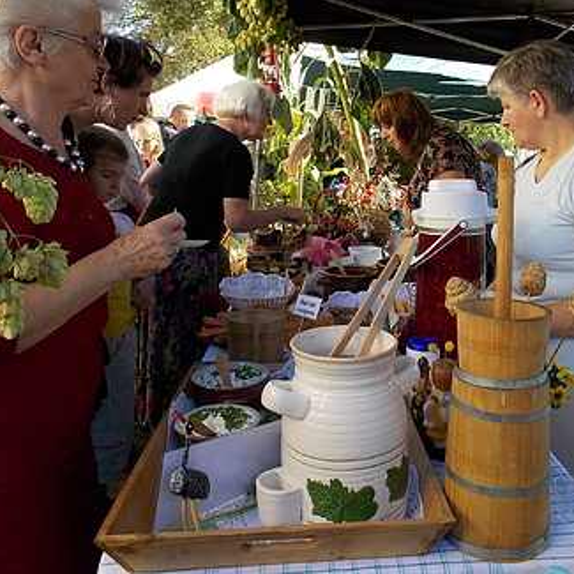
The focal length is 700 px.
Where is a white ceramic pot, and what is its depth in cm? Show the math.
Location: (345, 426)
Endpoints: (336, 325), (352, 520)
Size in the image = sqrt((352 - 336)^2 + (520 - 325)^2) = 196 px
Actual size: about 24.1 cm
Depth = focal length * actual size / size in the image = 700 * 24.1 / 196 = 86.1 cm
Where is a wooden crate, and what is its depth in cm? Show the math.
Location: (262, 541)
Endpoints: (99, 530), (453, 520)
Size in the image = sqrt((453 - 99)^2 + (530 - 520)^2) = 354 px
Actual size: about 42.9 cm
Depth = focal length * actual size / size in the image = 700 * 42.9 / 354 = 84.8 cm
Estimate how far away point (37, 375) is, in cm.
112.3
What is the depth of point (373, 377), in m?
0.869
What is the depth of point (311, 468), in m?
0.867
